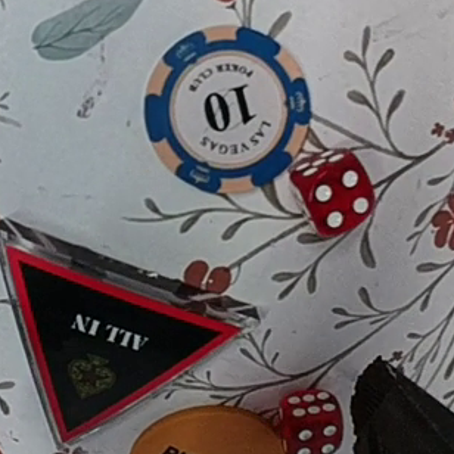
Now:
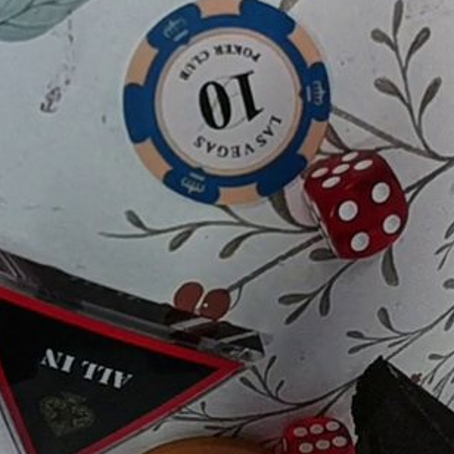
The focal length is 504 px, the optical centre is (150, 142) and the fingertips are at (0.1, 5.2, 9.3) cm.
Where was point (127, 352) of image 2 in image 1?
[144, 317]
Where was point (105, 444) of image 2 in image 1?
[123, 405]
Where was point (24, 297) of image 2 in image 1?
[59, 267]
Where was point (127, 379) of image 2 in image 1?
[144, 342]
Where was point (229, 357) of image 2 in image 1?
[230, 322]
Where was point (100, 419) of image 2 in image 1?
[120, 380]
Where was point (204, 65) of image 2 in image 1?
[208, 80]
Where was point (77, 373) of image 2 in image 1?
[101, 336]
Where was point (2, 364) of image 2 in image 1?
[38, 331]
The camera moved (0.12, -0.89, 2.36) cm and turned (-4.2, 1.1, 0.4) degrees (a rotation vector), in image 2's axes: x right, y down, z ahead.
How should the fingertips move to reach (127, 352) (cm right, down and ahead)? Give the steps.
In image 1: (144, 317)
Lens distortion: large, but it mostly cancels out here
Corrected for the turn = (144, 317) rotated by (4.2, -1.1, -0.4) degrees = (136, 277)
Parallax in y = 277 - 352 = -75 px
Pixels from centre = 277 - 142 = 135 px
Depth = (focal length * move down - pixels from centre * move ahead) / parallax = (504 * (-0.89) - 135 * 2.36) / (-75) = (-448.56 - 318.6) / (-75) = -767.16 / (-75) = 10.2 cm
Right of the camera: about -0.5 cm
Down from the camera: about 4.5 cm
From the fingertips = (right, down, depth) - fingertips = (-0.5, 4.5, 10.2) - (0.1, 5.2, 9.3) = (-0.6, -0.7, 0.9) cm
Between the fingers? maybe
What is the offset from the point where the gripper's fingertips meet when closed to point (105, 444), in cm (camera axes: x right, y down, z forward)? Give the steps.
In image 1: (123, 405)
Lens distortion: too large to triangulate
Depth: about 10.1 cm
Right of the camera: about -1.0 cm
Down from the camera: about 6.9 cm
From the fingertips = (right, down, depth) - fingertips = (-1.0, 6.9, 10.1) - (0.1, 5.2, 9.3) = (-1.1, 1.7, 0.8) cm
Between the fingers? no
